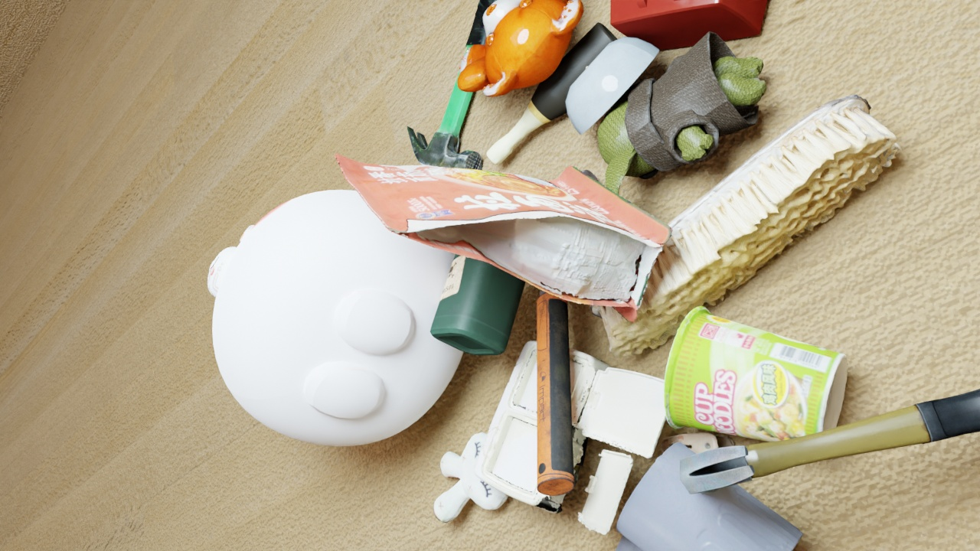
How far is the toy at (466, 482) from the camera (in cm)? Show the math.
Edges: (472, 435), (497, 509)
Physical size ≈ 7.9 cm
Apparent size = sqrt((497 - 472)^2 + (509 - 435)^2) = 78 px
Focal length ≈ 700 px
Depth = focal length * physical size / apparent size = 700 * 7.9 / 78 = 70.9 cm
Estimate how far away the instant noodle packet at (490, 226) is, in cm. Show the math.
Edges: (337, 156), (648, 279)
Physical size ≈ 25.8 cm
Apparent size = sqrt((648 - 337)^2 + (279 - 156)^2) = 334 px
Depth = focal length * physical size / apparent size = 700 * 25.8 / 334 = 54.1 cm
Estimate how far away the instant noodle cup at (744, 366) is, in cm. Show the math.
Edges: (665, 374), (847, 374)
Physical size ≈ 13.5 cm
Apparent size = 847 - 665 = 182 px
Depth = focal length * physical size / apparent size = 700 * 13.5 / 182 = 51.9 cm
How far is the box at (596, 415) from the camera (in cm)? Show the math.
Edges: (591, 356), (532, 506)
Physical size ≈ 14.0 cm
Apparent size = sqrt((591 - 532)^2 + (506 - 356)^2) = 161 px
Depth = focal length * physical size / apparent size = 700 * 14.0 / 161 = 60.9 cm
